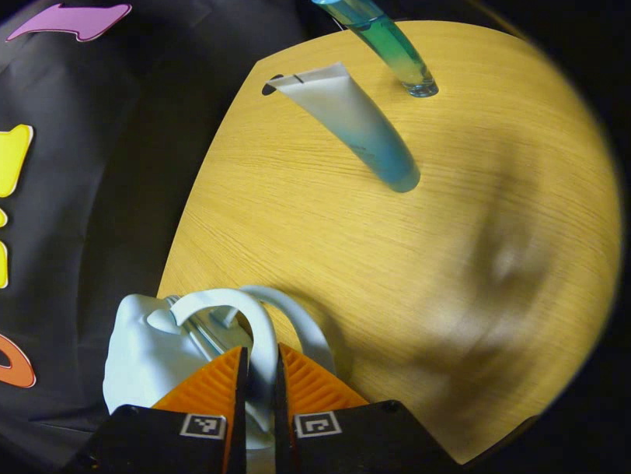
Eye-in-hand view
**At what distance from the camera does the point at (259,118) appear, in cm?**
34.8 centimeters

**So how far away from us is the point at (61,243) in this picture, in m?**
0.254 meters

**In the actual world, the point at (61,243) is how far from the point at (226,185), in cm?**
32.8 centimeters

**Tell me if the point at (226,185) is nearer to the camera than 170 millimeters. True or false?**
false

